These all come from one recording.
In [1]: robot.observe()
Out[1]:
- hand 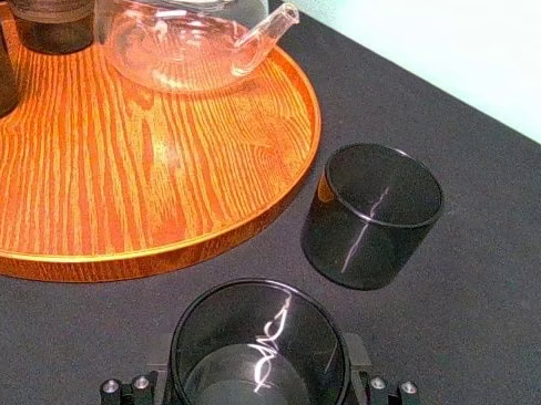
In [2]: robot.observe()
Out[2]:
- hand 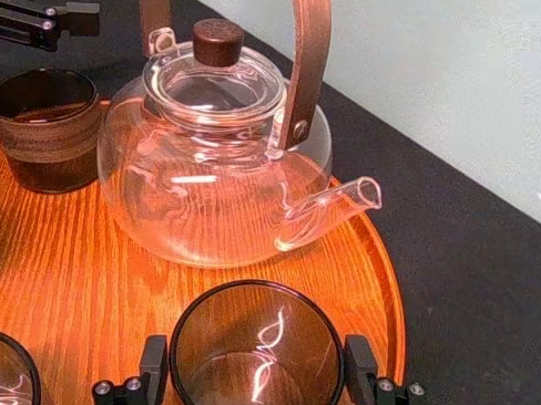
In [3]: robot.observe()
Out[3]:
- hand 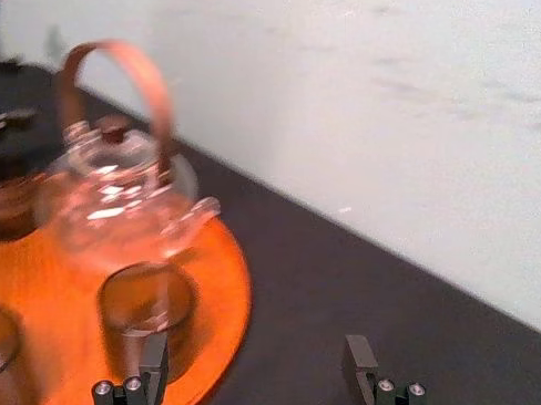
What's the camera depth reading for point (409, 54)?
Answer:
That's 39.2 cm.
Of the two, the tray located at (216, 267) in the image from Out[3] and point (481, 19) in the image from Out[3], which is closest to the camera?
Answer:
The closer one is point (481, 19) in the image from Out[3].
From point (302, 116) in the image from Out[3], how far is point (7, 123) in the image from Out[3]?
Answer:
Just about 29.2 cm.
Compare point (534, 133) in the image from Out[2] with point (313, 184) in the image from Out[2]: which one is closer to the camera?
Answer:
The closer one is point (313, 184) in the image from Out[2].
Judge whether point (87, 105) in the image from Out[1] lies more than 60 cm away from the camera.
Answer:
no
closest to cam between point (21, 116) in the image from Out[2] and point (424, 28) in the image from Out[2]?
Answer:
Pretty sure it's point (21, 116) in the image from Out[2].
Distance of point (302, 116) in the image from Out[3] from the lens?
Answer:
Approximately 49.0 cm.
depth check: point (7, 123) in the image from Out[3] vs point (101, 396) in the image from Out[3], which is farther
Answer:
That would be point (7, 123) in the image from Out[3].
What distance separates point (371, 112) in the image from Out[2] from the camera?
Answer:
About 43.6 cm from the camera.
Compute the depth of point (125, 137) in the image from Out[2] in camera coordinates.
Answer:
Estimated at 24.2 cm.
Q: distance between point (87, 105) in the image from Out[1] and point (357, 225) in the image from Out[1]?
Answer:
They're about 23.1 cm apart.
